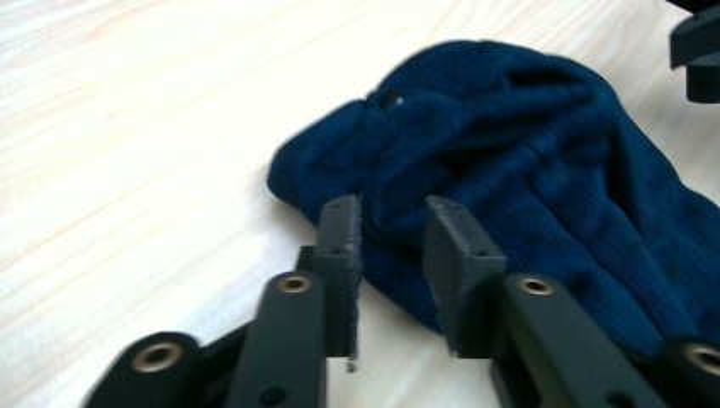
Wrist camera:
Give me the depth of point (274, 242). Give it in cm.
16.6 cm
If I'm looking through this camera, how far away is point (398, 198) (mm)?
122 mm
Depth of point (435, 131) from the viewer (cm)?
13.4 cm
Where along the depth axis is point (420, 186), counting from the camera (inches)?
4.8 in
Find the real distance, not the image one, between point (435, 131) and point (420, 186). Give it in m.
0.024 m
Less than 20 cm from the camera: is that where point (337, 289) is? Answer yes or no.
yes
